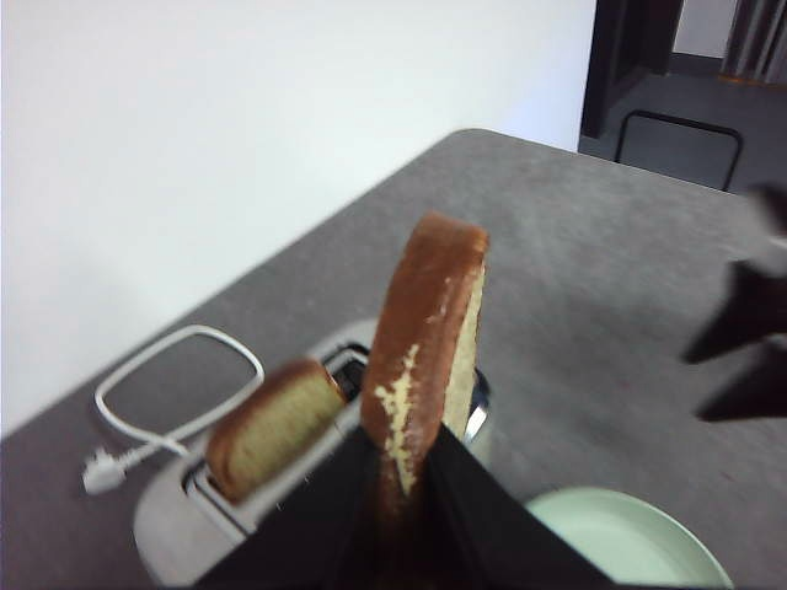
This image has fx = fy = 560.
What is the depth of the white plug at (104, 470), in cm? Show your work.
Actual size ≈ 4.4 cm
Edge pixels: (86, 491), (115, 459)
Size in the image = sqrt((115 - 86)^2 + (491 - 459)^2) = 43 px
Distance from the camera = focal length * actual size / size in the image = 560 * 4.4 / 43 = 57.3 cm
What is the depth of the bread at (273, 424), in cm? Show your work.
Actual size ≈ 10.2 cm
Edge pixels: (214, 482), (327, 373)
Size in the image = sqrt((327 - 214)^2 + (482 - 373)^2) = 157 px
Distance from the camera = focal length * actual size / size in the image = 560 * 10.2 / 157 = 36.4 cm
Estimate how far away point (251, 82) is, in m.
0.726
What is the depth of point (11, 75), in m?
0.520
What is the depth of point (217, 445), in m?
0.359
